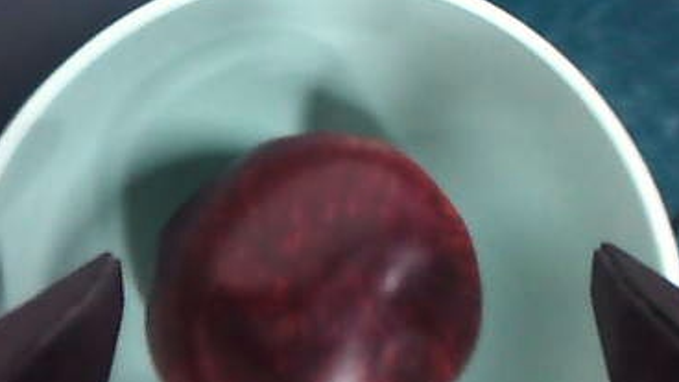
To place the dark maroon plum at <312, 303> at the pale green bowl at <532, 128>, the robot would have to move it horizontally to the right in the image.
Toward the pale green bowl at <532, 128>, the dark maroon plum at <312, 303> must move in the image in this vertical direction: up.
